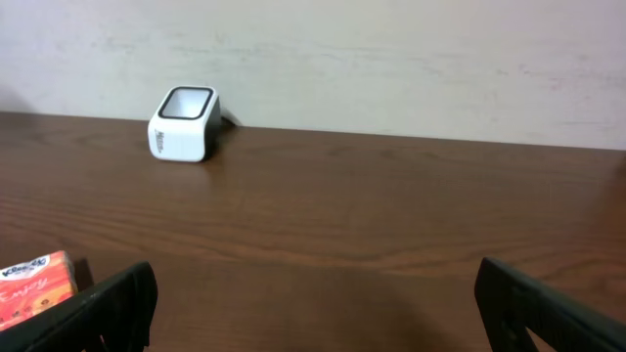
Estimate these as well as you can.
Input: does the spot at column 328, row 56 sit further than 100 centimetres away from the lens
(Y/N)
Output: N
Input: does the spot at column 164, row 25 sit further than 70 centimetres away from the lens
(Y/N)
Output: N
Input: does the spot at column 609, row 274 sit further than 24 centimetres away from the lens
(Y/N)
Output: Y
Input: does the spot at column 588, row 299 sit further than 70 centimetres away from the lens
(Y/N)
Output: N
